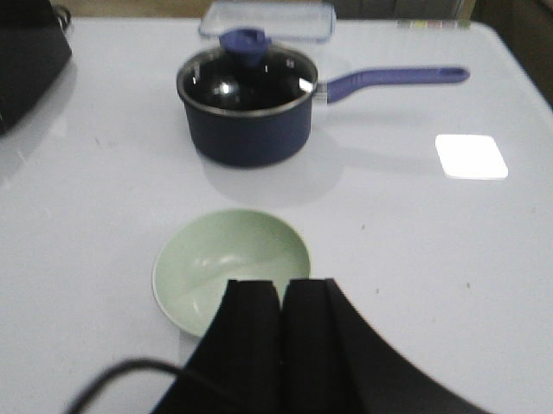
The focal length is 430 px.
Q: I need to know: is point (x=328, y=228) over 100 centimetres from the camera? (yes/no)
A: no
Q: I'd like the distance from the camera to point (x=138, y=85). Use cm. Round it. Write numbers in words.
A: sixty-seven centimetres
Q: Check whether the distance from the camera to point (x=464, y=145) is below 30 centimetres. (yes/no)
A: no
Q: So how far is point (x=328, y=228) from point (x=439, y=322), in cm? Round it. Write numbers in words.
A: fourteen centimetres
